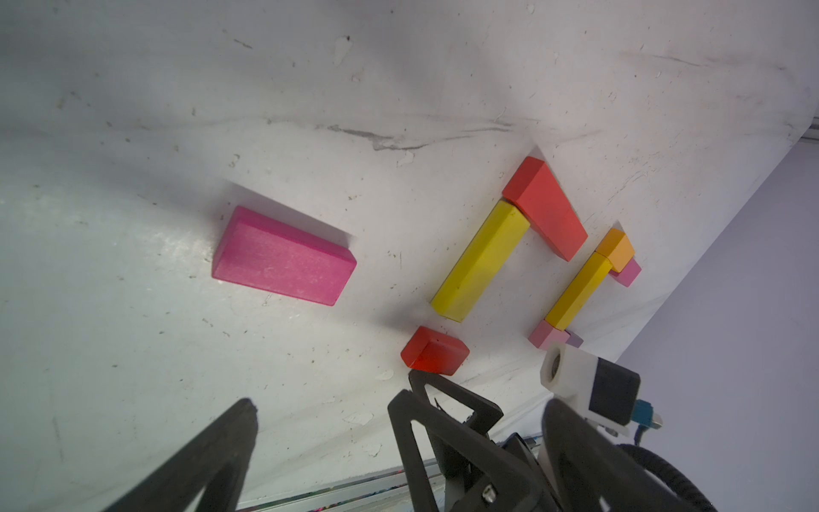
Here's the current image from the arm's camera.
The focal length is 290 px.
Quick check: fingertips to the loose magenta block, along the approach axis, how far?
5.5 cm

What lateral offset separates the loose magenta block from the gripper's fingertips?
left: 5.5 cm

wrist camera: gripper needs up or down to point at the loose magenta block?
up

